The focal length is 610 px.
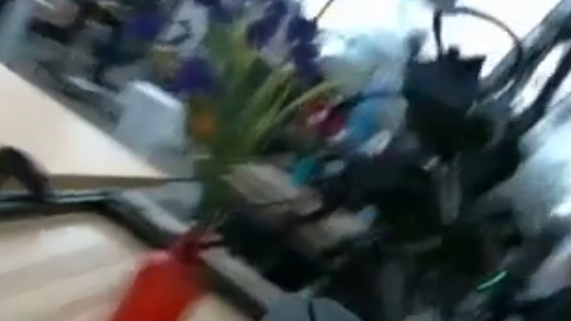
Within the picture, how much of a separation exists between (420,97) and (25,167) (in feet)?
1.437

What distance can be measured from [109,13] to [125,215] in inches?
179.72

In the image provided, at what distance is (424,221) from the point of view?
507 mm

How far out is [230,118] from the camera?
47.2 centimetres

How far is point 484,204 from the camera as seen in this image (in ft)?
1.641

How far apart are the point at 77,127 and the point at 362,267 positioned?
2.676 feet

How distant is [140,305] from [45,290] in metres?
0.101

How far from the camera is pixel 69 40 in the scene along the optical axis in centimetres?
503.3

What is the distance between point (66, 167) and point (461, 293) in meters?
0.641

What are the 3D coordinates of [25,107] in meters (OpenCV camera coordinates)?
(-0.474, -0.096, 1.093)

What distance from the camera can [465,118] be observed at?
1.660ft

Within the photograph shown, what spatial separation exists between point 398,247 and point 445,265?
41 mm

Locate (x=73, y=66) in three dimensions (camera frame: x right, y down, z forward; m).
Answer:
(-1.784, -0.784, 5.102)

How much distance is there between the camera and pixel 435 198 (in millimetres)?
500

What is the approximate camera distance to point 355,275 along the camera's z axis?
1.776ft

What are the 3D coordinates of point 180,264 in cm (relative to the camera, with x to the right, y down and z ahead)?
(-8.8, 8.7, 49.7)

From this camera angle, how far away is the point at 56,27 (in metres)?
5.002

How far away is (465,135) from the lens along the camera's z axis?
50.9 centimetres
